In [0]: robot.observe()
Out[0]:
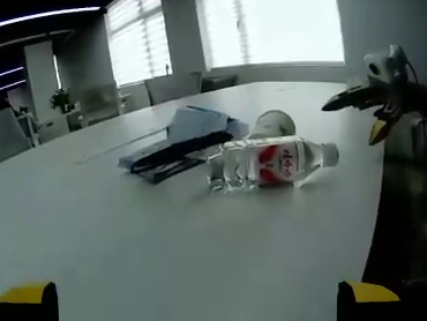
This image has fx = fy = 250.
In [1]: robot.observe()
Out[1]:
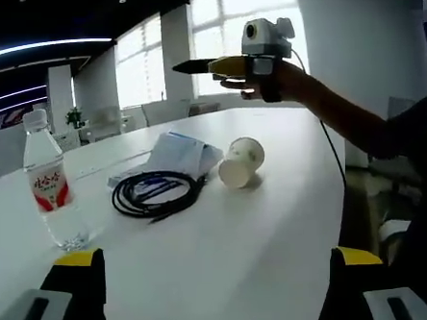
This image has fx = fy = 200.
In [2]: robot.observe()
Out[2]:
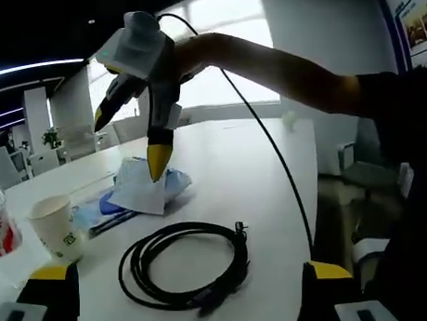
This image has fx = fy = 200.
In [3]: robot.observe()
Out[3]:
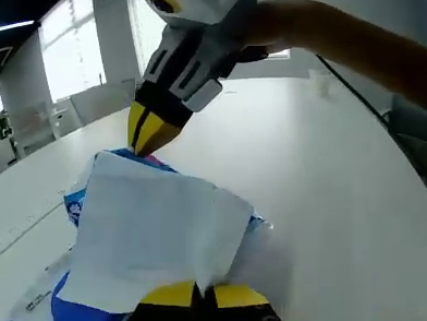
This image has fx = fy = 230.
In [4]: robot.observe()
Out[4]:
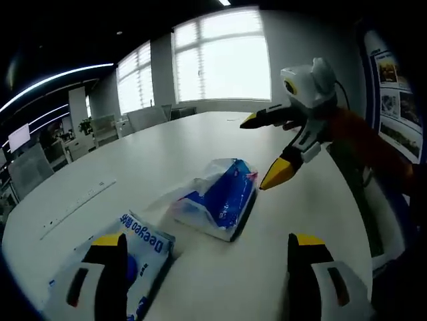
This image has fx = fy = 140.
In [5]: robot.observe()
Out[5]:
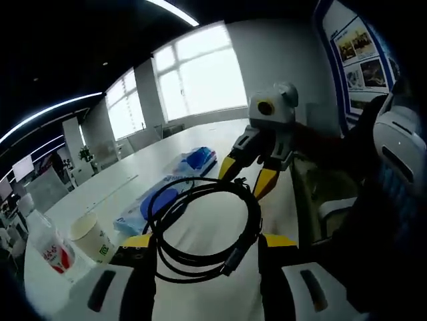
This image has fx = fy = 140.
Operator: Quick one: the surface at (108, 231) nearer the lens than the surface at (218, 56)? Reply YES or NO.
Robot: YES
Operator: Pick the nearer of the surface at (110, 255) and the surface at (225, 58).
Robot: The surface at (110, 255)
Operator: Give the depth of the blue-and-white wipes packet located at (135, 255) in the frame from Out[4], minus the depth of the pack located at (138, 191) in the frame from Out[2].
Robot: -0.20 m
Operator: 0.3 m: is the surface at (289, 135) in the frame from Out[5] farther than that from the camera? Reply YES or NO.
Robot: NO
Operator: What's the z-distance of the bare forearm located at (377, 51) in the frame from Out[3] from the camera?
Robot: 0.18 m
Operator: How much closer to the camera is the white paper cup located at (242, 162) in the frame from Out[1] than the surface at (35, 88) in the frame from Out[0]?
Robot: 4.35 m
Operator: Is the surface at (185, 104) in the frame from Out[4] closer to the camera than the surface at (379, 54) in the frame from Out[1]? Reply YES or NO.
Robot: NO
